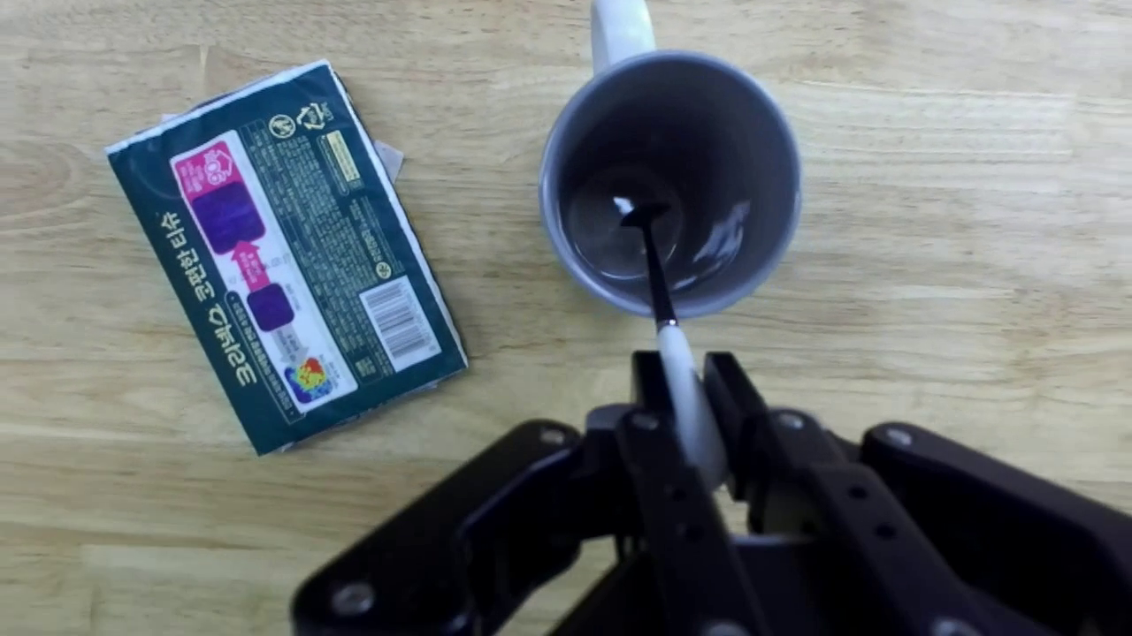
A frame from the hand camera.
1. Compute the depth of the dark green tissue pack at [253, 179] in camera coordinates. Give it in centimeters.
29.3 centimeters
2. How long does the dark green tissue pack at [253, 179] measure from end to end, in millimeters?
159 millimeters
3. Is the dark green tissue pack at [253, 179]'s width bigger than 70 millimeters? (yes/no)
Yes
